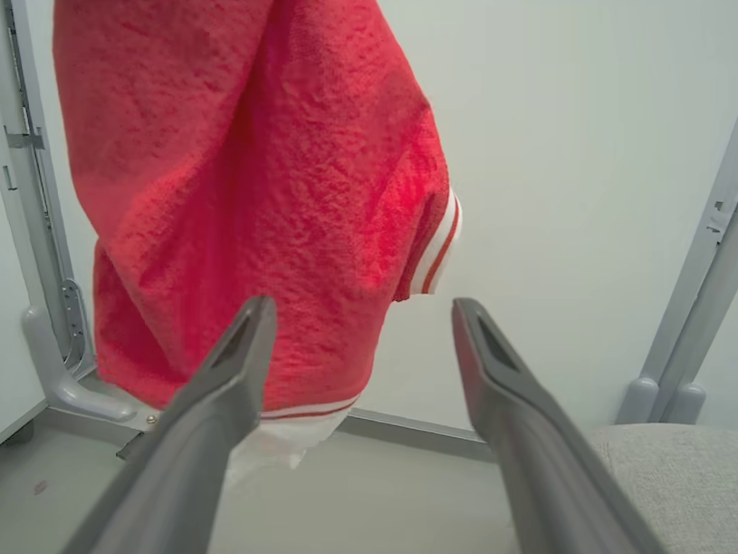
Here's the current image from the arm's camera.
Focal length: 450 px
> For this photo, is the spot at pixel (722, 432) or the spot at pixel (424, 360) closer to the camera?
a: the spot at pixel (722, 432) b: the spot at pixel (424, 360)
a
> For this photo, is the spot at pixel (109, 508) or the spot at pixel (30, 111) closer to the camera?
a: the spot at pixel (30, 111) b: the spot at pixel (109, 508)
b
> For this photo, is the spot at pixel (202, 460) or the spot at pixel (620, 139) closer to the camera?
a: the spot at pixel (202, 460) b: the spot at pixel (620, 139)
a
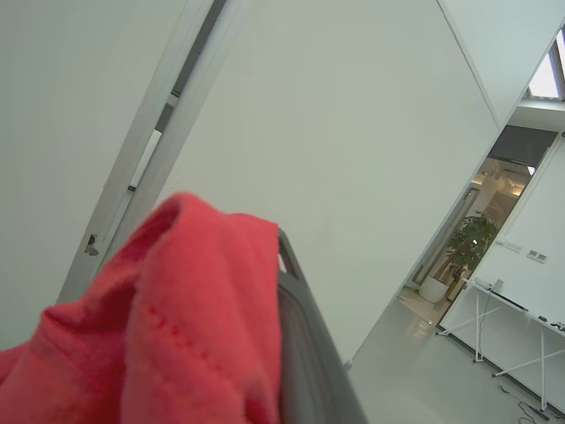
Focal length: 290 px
> For this photo, is the spot at pixel (53, 146) or the spot at pixel (474, 376) closer to the camera?
a: the spot at pixel (53, 146) b: the spot at pixel (474, 376)
a
> For this photo, is the spot at pixel (139, 129) or the spot at pixel (391, 334) closer to the camera?
a: the spot at pixel (391, 334) b: the spot at pixel (139, 129)
b
> For this photo, is the spot at pixel (319, 72) or the white-legged table at (546, 353) closer to the camera?
a: the spot at pixel (319, 72) b: the white-legged table at (546, 353)
a
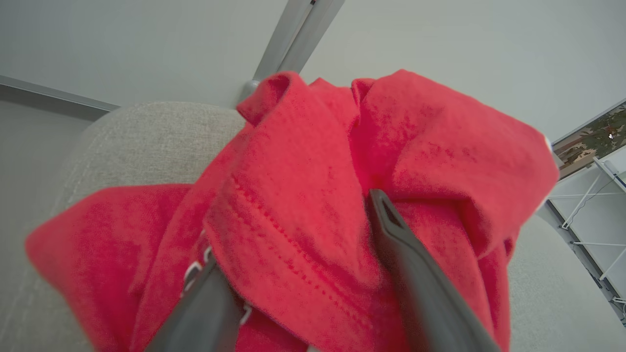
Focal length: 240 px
> For this photo, is the spot at pixel (225, 272) or the seat at (146, 137) closer to the camera?
a: the seat at (146, 137) b: the spot at pixel (225, 272)
b
> For this photo, is the spot at pixel (296, 49) or the spot at pixel (431, 295) closer to the camera?
a: the spot at pixel (296, 49) b: the spot at pixel (431, 295)
b
> For this photo, is the spot at pixel (573, 105) or the spot at pixel (418, 59) closer to the camera?
a: the spot at pixel (573, 105) b: the spot at pixel (418, 59)
b
